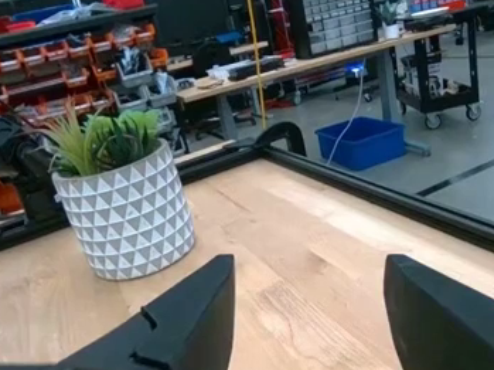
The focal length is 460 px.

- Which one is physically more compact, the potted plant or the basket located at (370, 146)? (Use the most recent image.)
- The potted plant
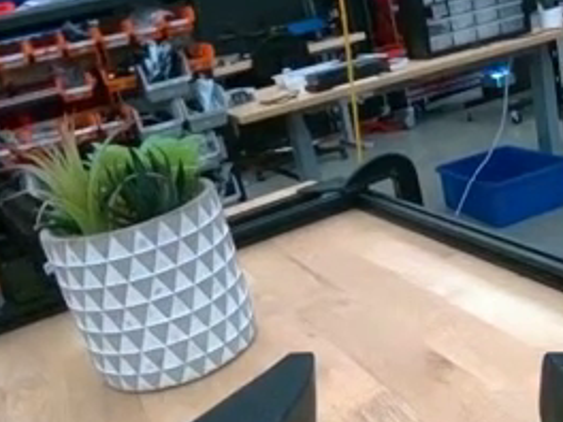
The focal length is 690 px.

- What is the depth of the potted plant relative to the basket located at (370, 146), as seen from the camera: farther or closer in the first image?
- Closer
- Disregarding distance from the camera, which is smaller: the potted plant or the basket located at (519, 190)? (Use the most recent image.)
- The potted plant
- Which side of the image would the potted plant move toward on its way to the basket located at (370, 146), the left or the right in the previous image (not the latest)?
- Right
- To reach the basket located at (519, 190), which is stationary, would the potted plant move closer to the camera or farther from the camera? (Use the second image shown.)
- Farther
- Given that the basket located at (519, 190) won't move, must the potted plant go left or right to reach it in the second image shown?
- Right
